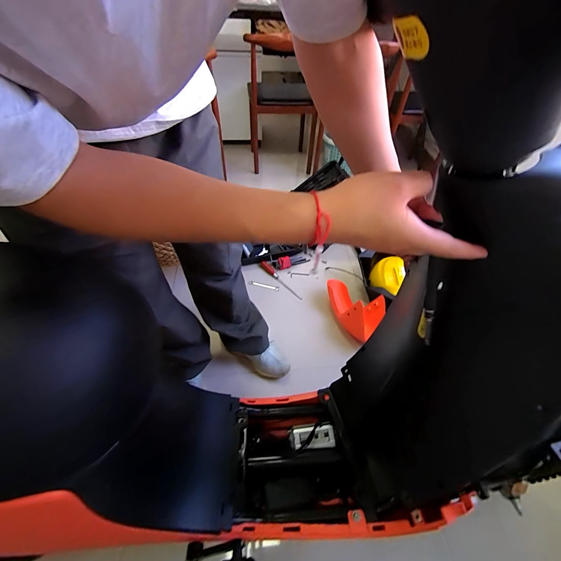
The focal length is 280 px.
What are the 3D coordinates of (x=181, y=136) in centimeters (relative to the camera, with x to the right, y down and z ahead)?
(-17.0, -24.6, 48.4)

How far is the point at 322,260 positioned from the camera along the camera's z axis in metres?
1.31

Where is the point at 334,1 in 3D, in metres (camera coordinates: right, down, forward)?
(0.048, -0.250, 0.254)

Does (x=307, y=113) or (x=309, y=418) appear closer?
(x=309, y=418)

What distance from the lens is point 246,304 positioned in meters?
0.89

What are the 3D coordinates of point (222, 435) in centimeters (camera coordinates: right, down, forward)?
(-12.1, 32.5, 59.4)

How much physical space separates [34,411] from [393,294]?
1.02 meters

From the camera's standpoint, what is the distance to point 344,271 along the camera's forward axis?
1256 mm

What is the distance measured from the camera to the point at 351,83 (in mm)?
326

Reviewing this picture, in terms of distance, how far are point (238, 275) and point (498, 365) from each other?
2.000 feet

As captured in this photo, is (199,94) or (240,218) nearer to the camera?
(240,218)

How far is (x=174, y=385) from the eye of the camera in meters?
0.58

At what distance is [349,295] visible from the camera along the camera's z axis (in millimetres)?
1145

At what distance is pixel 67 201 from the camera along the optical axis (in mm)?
234

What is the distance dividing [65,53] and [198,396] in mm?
582

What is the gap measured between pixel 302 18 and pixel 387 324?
19.95 inches

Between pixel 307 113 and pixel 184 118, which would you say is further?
pixel 307 113

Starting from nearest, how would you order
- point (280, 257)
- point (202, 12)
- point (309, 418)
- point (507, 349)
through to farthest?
1. point (202, 12)
2. point (507, 349)
3. point (309, 418)
4. point (280, 257)

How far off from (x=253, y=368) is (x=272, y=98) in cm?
149.4

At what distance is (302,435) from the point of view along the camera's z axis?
668mm

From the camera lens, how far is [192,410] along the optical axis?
575mm

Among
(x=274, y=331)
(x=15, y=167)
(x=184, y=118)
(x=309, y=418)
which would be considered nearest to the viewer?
(x=15, y=167)

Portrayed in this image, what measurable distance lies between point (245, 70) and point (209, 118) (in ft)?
4.64
